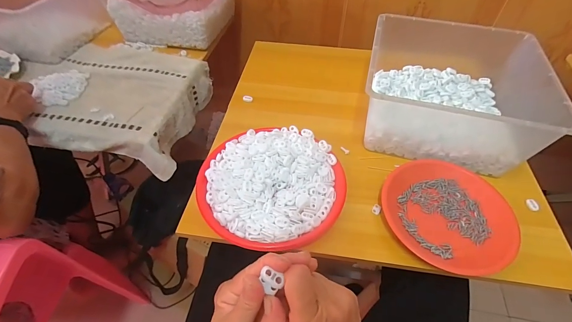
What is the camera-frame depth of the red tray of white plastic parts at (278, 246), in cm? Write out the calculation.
Edge pixels: (195, 192), (346, 192)
Real span parallel to the image plane ~ 25.3 cm
Span in pixels = 346 - 195 = 151 px
Focal length ~ 290 px
Depth = focal length * real span / span in pixels = 290 * 25.3 / 151 = 48.6 cm
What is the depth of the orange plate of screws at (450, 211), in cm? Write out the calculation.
Edge pixels: (383, 184), (518, 252)
Real span parallel to the image plane ~ 24.2 cm
Span in pixels = sqrt((518 - 383)**2 + (252 - 184)**2) = 151 px
Depth = focal length * real span / span in pixels = 290 * 24.2 / 151 = 46.5 cm
